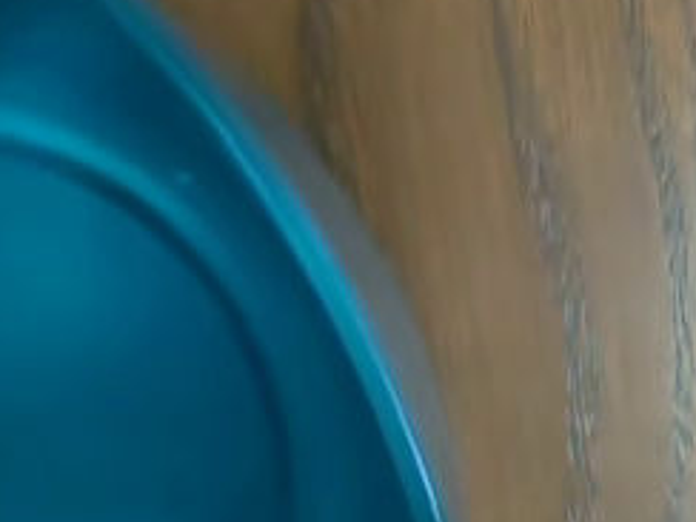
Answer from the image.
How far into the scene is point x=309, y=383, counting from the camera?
12.4 centimetres
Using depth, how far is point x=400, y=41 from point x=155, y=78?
3.2 centimetres
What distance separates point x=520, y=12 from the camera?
11.8 centimetres
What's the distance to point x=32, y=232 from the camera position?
13.1 centimetres
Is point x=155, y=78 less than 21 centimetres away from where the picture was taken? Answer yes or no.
yes
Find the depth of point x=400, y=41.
12.1 centimetres
